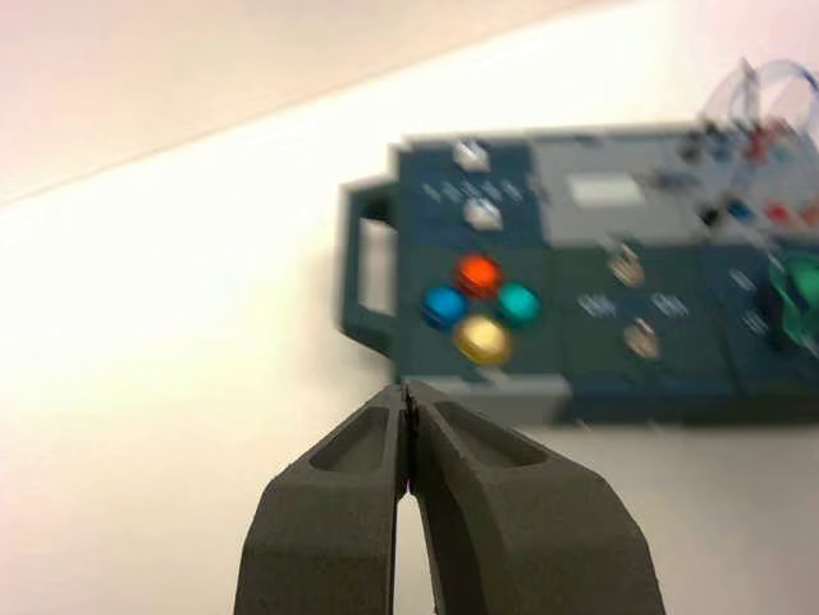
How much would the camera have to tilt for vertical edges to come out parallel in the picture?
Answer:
Around 62°.
